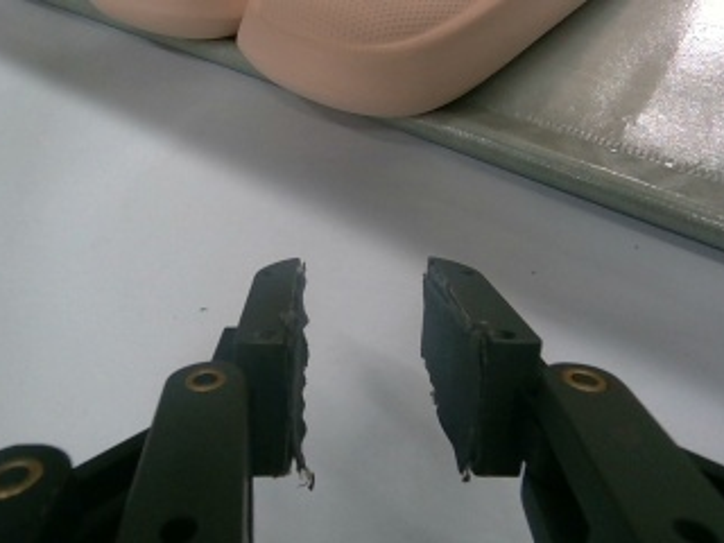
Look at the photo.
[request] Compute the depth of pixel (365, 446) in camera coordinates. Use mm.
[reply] It's roughly 122 mm from the lens.
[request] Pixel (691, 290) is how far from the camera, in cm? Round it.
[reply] Pixel (691, 290) sits about 14 cm away.
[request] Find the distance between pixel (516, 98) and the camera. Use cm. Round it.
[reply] About 18 cm from the camera.
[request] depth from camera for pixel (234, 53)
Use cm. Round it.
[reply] 20 cm, roughly.
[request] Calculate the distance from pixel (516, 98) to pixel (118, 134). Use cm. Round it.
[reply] Roughly 15 cm.
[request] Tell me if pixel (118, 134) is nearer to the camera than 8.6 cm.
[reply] no
